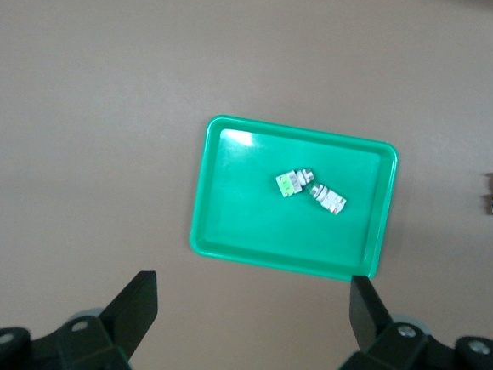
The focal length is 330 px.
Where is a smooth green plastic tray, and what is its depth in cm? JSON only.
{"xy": [244, 223], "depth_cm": 60.7}
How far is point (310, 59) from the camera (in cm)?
58.7
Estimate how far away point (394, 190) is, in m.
0.598
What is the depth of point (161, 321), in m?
0.620
